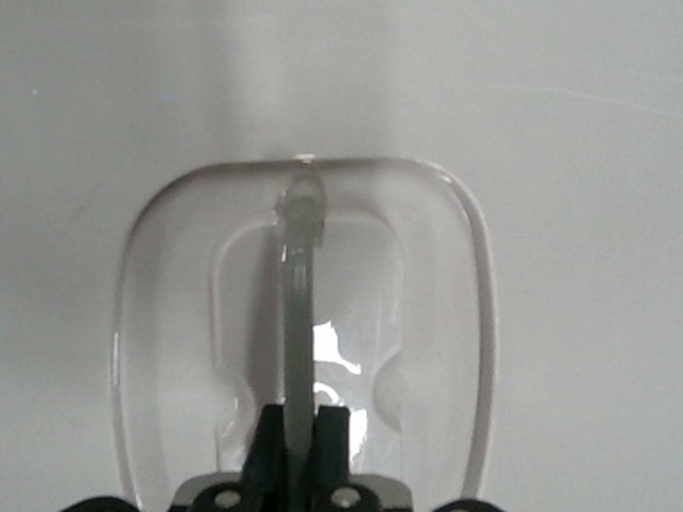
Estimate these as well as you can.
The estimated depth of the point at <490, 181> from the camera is 183 millimetres.
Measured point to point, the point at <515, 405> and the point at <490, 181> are 66 millimetres apart.
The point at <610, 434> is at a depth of 212 millimetres.
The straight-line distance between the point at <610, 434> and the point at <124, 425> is 141 millimetres.
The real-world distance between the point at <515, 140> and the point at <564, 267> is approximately 39 millimetres.
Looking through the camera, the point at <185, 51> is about 160 millimetres away.
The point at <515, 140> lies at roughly 181 millimetres from the camera.
